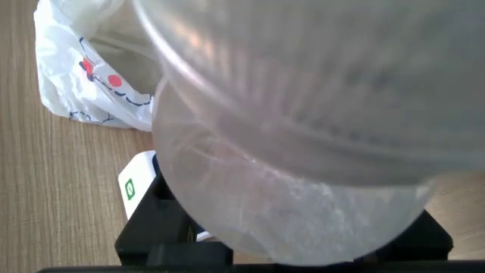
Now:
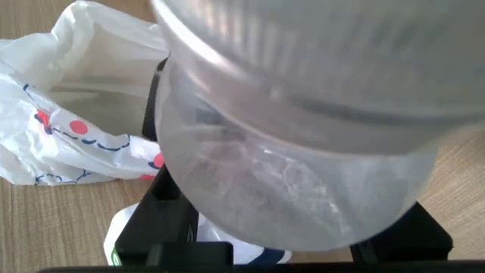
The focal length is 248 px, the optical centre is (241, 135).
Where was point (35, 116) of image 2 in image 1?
[80, 63]
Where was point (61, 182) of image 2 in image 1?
[89, 120]
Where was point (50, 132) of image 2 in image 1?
[91, 79]
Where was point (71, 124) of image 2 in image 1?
[109, 77]
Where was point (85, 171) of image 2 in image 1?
[109, 116]
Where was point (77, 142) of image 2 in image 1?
[111, 92]
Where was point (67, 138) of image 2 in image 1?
[104, 87]
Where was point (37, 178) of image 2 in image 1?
[71, 113]
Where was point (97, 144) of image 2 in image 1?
[125, 97]
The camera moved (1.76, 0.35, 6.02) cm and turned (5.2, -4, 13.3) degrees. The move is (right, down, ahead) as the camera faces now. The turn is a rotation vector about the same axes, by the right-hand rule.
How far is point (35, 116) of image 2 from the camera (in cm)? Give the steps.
Same point in image 1: (80, 63)
Lens distortion: small
With the camera's turn undone = (80, 63) rotated by (-5.2, 4, -13.3) degrees = (97, 124)
Shift in x = 97 - 35 = 62 px
Pixels from centre = 97 - 241 = -144 px
Depth = (focal length × move right - pixels from centre × move ahead) / shift = (248 × 1.76 - (-144) × 6.02) / 62 = (436.48 - (-866.88)) / 62 = 1303.36 / 62 = 21.0 cm
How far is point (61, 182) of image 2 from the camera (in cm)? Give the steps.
Same point in image 1: (89, 120)
Lens distortion: small
With the camera's turn undone = (89, 120) rotated by (-5.2, 4, -13.3) degrees = (114, 175)
Shift in x = 114 - 61 = 53 px
Pixels from centre = 114 - 241 = -127 px
Depth = (focal length × move right - pixels from centre × move ahead) / shift = (248 × 1.76 - (-127) × 6.02) / 53 = (436.48 - (-764.54)) / 53 = 1201.02 / 53 = 22.7 cm
